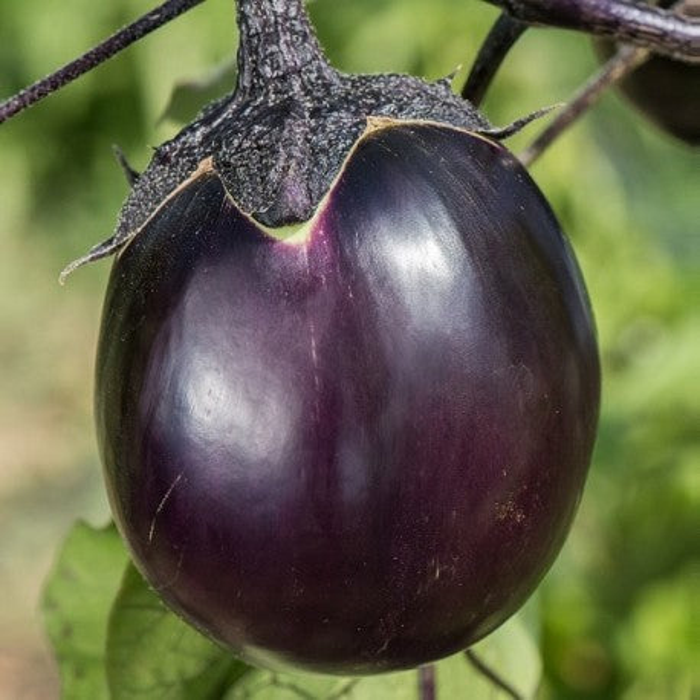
i need the depth for pixel (271, 453)
Tell me briefly.
Pixel (271, 453) is at a depth of 0.472 m.

How long would a straight line from the purple eggplant at (349, 405) to pixel (271, 453) be? Tell me briefly.
Pixel (271, 453) lies at a distance from the purple eggplant at (349, 405) of about 0.020 m.

dist pixel (283, 395) to pixel (240, 171)? Tell me briefly.
A string stretched from pixel (283, 395) to pixel (240, 171) would measure 0.053 m.

distance camera the purple eggplant at (349, 405)
Tell me briefly.
The purple eggplant at (349, 405) lies at roughly 0.469 m from the camera.

camera to pixel (283, 395) distance pls
Tell me briefly.
Along the camera's viewing axis, pixel (283, 395) is 0.469 m out.

Could you estimate how far pixel (150, 494) is from the camera? Tell me briefly.
Along the camera's viewing axis, pixel (150, 494) is 0.486 m out.

How much distance separates the camera from pixel (240, 171)? Tell me briefly.
From the lens, pixel (240, 171) is about 0.486 m away.

